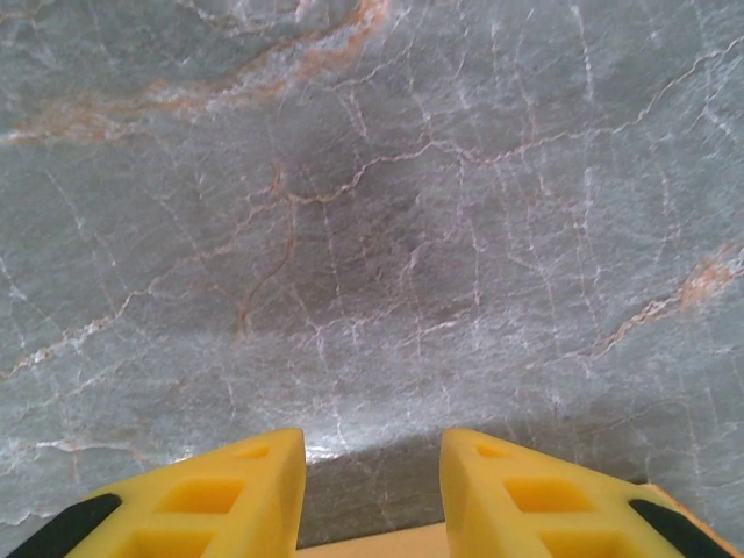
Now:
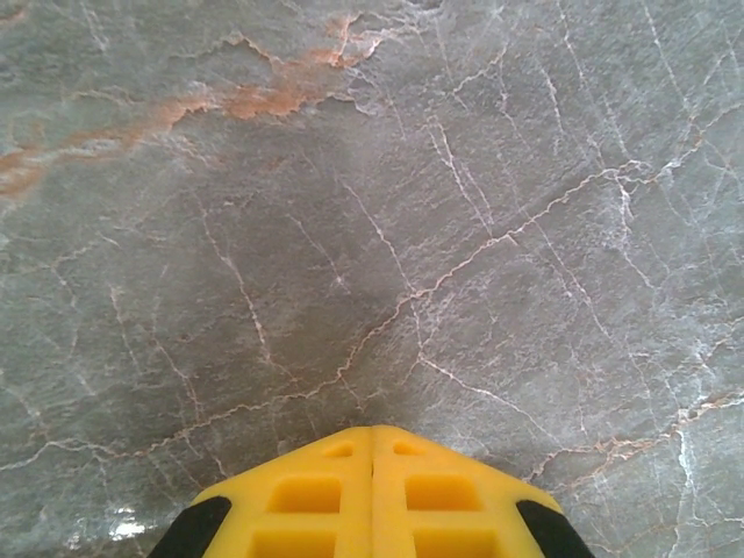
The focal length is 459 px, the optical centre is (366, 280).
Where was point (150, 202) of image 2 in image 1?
out of view
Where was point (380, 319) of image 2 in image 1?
[679, 72]
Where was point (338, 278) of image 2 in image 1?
[653, 33]
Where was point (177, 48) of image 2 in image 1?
out of view
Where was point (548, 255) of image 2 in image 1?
out of view
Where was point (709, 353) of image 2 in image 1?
out of view
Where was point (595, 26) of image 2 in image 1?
out of view
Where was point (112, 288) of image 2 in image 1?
[493, 24]
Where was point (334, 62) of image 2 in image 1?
out of view
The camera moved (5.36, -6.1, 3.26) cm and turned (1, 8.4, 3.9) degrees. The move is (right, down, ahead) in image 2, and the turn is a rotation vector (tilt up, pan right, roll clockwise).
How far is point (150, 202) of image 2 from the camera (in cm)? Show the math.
In image 1: out of view, so can't triangulate
Depth by eye ≈ 7.7 cm
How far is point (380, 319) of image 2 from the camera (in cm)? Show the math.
In image 1: (679, 72)
Lens distortion: small
With the camera's turn undone = (679, 72) rotated by (-1, -8.4, -3.9) degrees = (574, 81)
Disparity in y = 81 - 319 = -238 px
Pixels from centre = 81 - 280 = -199 px
Depth = (focal length × move down - pixels from centre × move ahead) / disparity = (459 × (-6.1) - (-199) × 3.26) / (-238) = (-2799.9 - (-648.74)) / (-238) = -2151.16 / (-238) = 9.0 cm
